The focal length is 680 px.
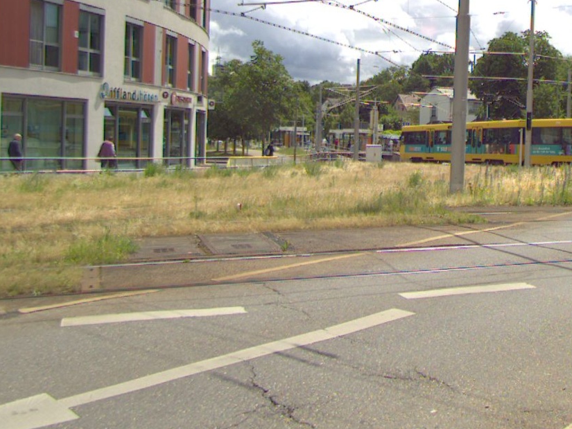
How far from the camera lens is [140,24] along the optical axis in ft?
112

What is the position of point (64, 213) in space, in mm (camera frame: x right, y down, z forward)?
(-3816, -51, 12782)

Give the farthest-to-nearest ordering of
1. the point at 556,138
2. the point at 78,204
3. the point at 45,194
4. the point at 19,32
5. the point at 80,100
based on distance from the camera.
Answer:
the point at 556,138, the point at 80,100, the point at 19,32, the point at 45,194, the point at 78,204

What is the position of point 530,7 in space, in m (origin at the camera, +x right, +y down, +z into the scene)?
(14.75, -11.98, 38.80)

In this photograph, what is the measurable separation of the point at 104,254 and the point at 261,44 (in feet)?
127

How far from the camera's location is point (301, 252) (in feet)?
28.9

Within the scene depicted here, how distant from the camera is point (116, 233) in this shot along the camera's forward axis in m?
9.52

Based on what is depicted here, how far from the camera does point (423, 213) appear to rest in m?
12.4

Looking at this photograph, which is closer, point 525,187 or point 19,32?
point 525,187

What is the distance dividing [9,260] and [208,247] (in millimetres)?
2270

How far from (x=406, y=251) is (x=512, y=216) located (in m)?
4.54

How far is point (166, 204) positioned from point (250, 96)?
103 ft

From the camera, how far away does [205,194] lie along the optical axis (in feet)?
51.4

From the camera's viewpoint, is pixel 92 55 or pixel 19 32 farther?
pixel 92 55

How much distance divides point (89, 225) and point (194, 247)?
251cm

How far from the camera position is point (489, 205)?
14.1 metres

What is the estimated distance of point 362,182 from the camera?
2011 cm

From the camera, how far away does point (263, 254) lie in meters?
8.67

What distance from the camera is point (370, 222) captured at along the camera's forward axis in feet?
38.2

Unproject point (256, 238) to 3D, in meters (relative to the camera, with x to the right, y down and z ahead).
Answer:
(-0.39, 0.32, 9.77)

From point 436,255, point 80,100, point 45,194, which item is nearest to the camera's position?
point 436,255

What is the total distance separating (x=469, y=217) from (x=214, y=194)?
616cm

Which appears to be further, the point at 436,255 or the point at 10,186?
the point at 10,186
